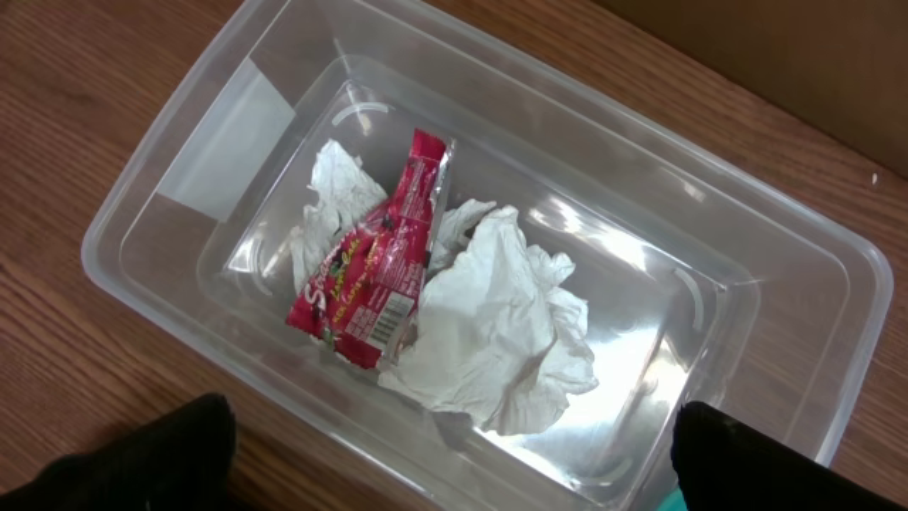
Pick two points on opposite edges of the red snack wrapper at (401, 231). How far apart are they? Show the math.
Actual span: about 12.7 cm
Edges: (332, 347), (448, 153)
Apparent span = sqrt((448 - 332)^2 + (347 - 153)^2) = 226 px
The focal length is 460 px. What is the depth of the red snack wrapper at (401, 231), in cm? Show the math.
Depth = focal length * actual span / apparent span = 460 * 12.7 / 226 = 25.8 cm
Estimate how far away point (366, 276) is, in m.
0.266
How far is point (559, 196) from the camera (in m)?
0.302
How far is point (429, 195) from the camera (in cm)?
25.7
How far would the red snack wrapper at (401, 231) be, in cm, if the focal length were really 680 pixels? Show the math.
Depth = focal length * actual span / apparent span = 680 * 12.7 / 226 = 38.2 cm
